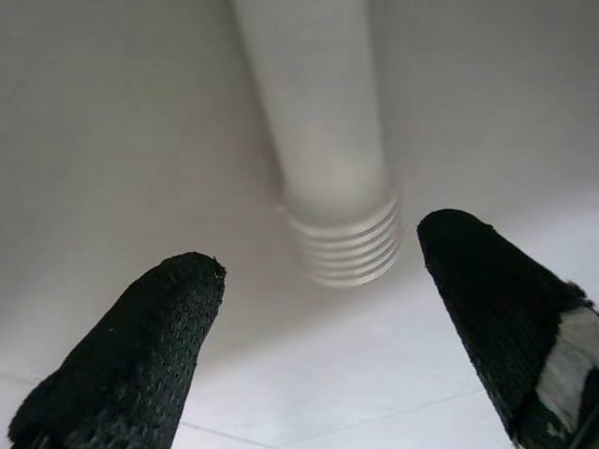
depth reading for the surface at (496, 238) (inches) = 3
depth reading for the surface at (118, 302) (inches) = 3
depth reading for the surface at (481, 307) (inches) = 3
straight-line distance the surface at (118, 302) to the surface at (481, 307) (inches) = 3
